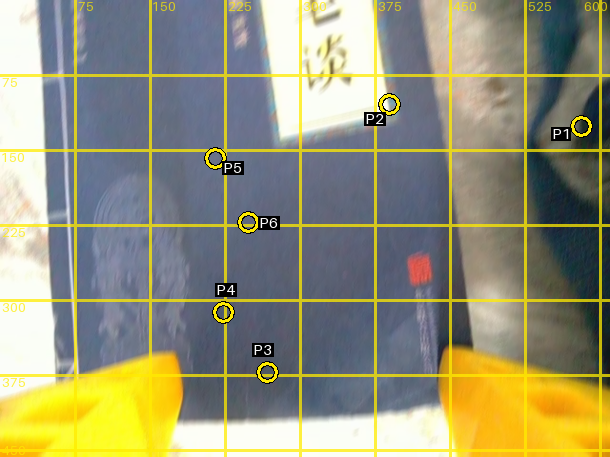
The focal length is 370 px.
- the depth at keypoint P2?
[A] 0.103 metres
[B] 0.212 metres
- A
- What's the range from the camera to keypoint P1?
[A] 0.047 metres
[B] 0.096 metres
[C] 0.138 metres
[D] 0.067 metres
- B
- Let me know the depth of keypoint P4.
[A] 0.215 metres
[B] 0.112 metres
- B
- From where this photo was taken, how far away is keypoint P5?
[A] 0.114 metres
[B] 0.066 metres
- A
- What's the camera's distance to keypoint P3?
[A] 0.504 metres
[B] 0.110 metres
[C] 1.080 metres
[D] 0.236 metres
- B
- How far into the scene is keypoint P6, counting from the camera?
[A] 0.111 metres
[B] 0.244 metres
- A
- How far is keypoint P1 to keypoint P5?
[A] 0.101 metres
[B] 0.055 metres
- A
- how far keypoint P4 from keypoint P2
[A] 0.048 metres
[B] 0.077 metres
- B
